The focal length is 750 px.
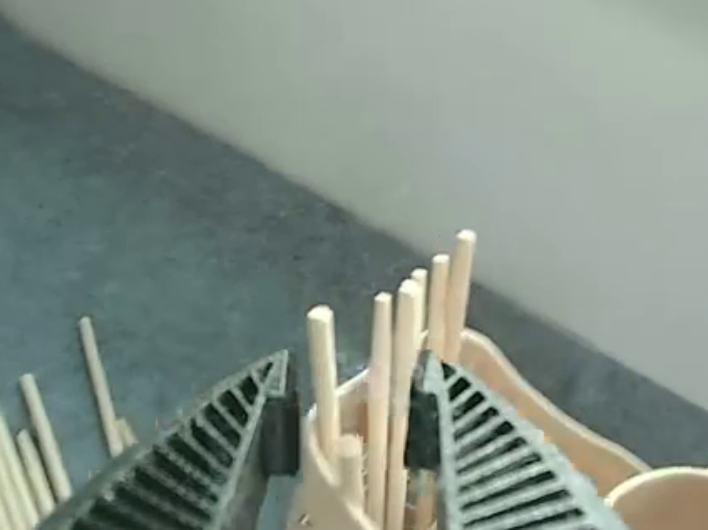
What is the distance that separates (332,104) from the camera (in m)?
0.499

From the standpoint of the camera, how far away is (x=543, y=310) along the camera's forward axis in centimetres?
49.6

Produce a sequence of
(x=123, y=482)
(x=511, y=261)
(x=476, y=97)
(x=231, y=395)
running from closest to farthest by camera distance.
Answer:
1. (x=123, y=482)
2. (x=231, y=395)
3. (x=476, y=97)
4. (x=511, y=261)

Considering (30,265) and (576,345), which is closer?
(30,265)

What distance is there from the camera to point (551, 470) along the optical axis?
0.319ft

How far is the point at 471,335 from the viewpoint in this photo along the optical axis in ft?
0.794

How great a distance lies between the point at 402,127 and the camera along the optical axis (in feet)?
1.573

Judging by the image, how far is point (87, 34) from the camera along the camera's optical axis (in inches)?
23.25

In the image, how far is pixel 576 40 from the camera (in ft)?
1.282

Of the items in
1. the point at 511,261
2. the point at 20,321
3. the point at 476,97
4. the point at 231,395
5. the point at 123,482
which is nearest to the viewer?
the point at 123,482

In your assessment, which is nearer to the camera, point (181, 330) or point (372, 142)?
point (181, 330)

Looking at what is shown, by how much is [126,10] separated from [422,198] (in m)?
0.266

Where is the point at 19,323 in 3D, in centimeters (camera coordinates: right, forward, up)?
(-17.5, 39.6, -3.0)

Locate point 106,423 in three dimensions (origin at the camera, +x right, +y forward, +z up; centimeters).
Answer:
(-11.8, 36.2, -7.5)

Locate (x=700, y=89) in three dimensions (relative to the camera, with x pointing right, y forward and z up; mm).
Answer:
(171, 371, 87)

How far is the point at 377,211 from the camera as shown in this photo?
52.5 centimetres

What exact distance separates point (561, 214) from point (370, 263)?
0.128m

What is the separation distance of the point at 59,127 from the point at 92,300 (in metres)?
0.174

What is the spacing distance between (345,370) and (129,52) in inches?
12.47

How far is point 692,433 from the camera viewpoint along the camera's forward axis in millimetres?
457

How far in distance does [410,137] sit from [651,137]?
14.6 centimetres

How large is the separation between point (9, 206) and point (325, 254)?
0.648ft

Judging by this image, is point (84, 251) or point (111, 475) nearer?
point (111, 475)
